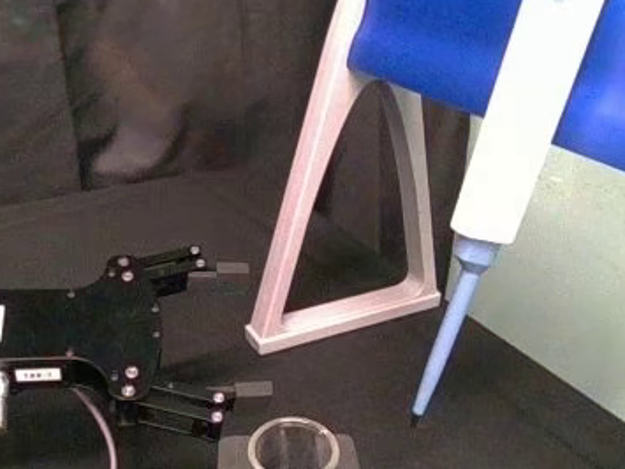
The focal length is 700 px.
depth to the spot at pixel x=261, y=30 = 29.8 inches
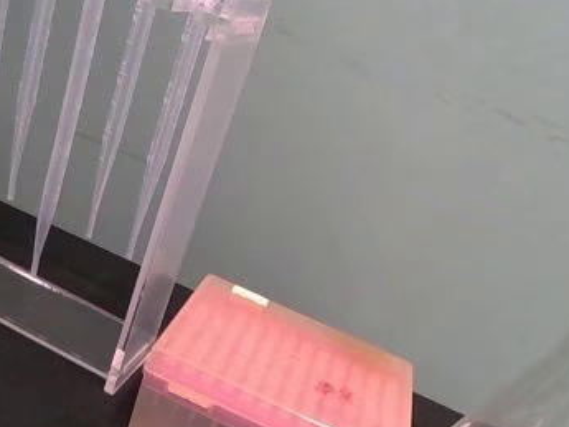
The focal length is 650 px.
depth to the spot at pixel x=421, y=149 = 26.9 inches
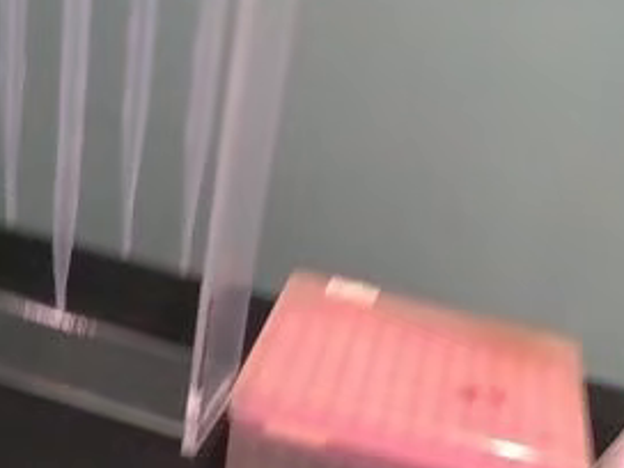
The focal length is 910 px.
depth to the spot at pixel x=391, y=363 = 12.3 inches
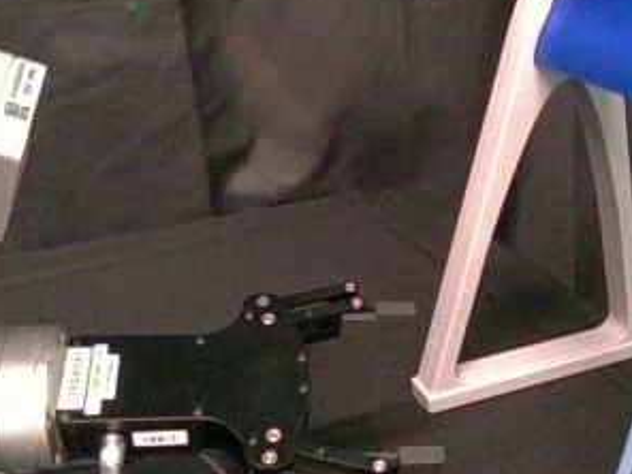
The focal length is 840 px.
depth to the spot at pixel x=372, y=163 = 31.6 inches
